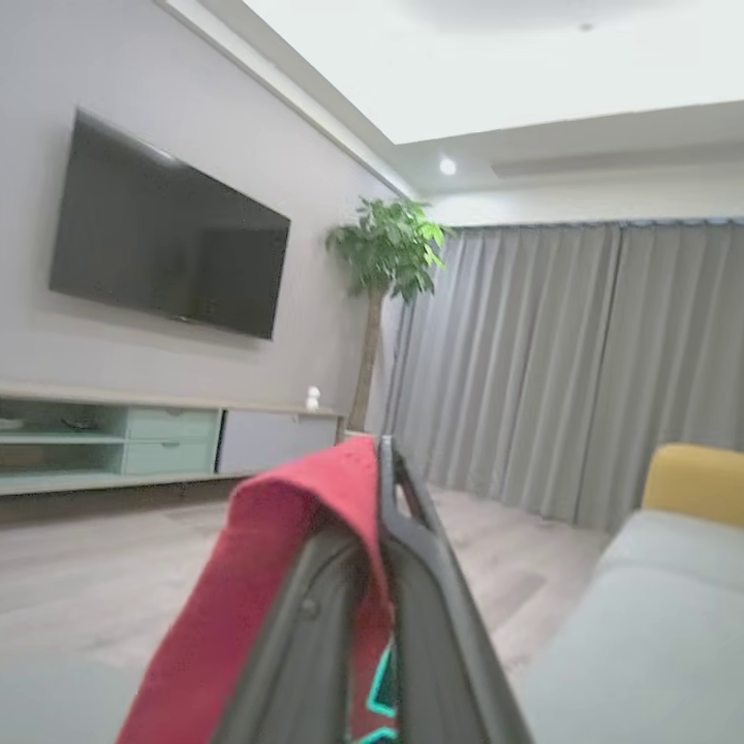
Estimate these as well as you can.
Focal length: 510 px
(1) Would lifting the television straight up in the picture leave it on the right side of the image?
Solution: No.
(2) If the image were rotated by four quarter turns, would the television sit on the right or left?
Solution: Left.
